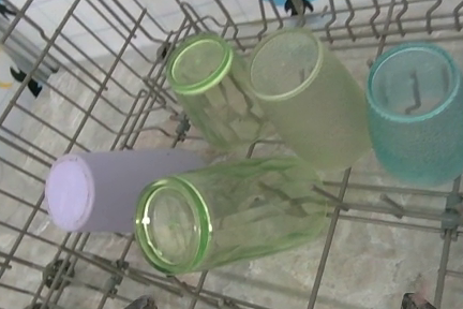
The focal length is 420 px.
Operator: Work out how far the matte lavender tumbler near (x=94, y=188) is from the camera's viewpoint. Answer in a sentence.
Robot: The image puts the matte lavender tumbler near (x=94, y=188) at a depth of 312 mm.
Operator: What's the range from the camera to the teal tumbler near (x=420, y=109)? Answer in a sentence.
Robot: The camera sees the teal tumbler near (x=420, y=109) at a depth of 241 mm.
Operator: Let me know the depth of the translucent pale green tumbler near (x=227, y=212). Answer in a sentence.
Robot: From where the picture was taken, the translucent pale green tumbler near (x=227, y=212) is about 260 mm away.
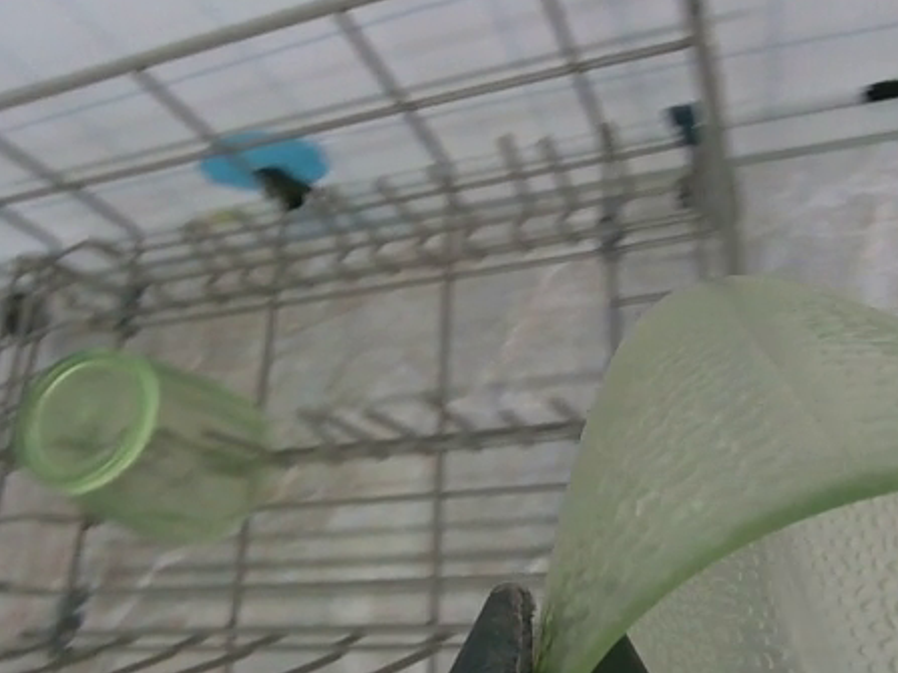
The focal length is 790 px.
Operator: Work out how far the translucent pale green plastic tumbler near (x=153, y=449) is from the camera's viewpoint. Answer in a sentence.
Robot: The image puts the translucent pale green plastic tumbler near (x=153, y=449) at a depth of 325 mm.
